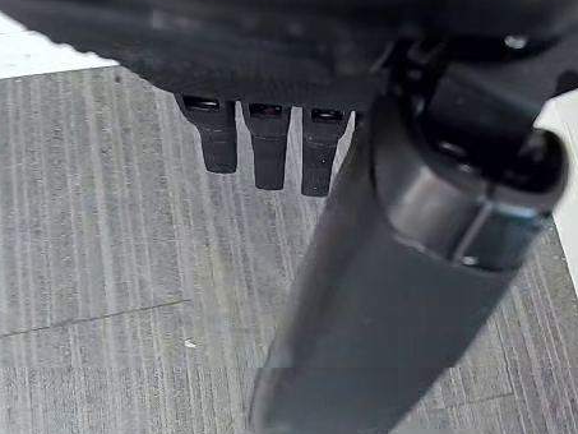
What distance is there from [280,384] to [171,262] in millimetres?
598

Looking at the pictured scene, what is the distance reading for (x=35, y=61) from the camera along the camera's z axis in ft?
2.395

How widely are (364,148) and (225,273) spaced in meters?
0.619

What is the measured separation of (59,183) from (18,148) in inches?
3.81

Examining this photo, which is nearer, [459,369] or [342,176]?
[342,176]

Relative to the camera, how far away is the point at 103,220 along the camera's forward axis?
2.232 feet

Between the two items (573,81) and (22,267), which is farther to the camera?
(22,267)

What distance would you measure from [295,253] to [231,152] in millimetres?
531

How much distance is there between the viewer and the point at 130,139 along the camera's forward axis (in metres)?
0.700

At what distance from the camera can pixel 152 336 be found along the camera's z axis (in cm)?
64.9

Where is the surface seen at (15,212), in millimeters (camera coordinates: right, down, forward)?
(-442, -9, 692)

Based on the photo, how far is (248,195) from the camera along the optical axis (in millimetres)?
676

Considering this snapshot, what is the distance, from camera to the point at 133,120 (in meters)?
0.706

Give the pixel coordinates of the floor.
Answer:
[50, 236]

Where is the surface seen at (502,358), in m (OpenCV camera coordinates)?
(0.357, 0.237, 0.623)

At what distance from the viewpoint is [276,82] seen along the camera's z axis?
6.6cm

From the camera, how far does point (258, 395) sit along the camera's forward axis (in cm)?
11.0
